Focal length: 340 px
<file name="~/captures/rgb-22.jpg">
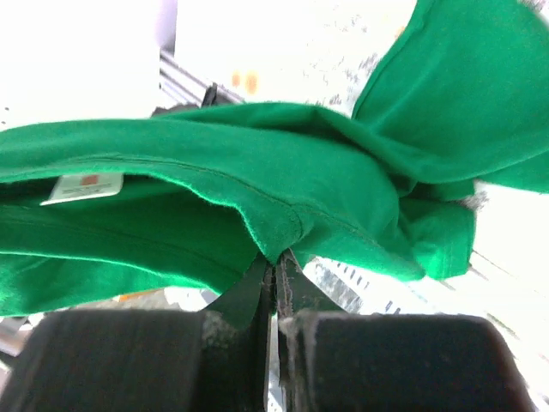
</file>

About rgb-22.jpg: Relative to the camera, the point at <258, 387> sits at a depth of 2.5 inches.
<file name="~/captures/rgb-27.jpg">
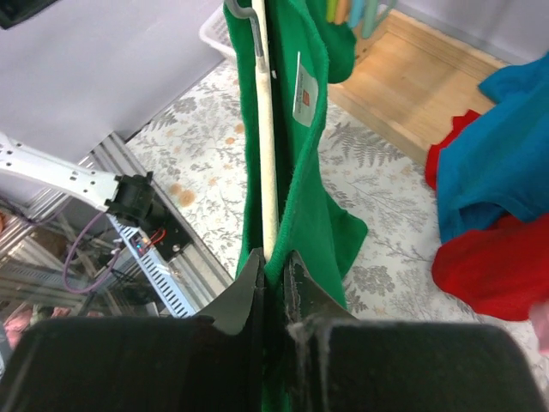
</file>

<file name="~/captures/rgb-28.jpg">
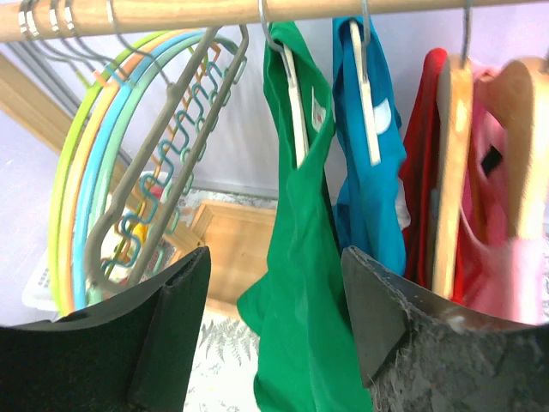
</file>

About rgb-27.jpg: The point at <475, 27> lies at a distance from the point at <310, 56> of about 30.5 inches.
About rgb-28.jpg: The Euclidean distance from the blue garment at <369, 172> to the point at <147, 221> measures 9.0 inches.
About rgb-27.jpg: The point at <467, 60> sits 26.3 inches from the camera.
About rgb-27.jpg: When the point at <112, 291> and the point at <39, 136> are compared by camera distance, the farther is the point at <112, 291>.
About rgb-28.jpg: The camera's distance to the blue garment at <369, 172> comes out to 8.5 inches.
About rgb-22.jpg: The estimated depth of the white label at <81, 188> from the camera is 6.5 inches.
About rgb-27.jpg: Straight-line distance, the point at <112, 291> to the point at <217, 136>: 19.8 inches.
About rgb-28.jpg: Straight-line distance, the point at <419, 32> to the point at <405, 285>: 17.3 inches.
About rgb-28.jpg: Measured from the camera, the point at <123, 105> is 11.8 inches away.
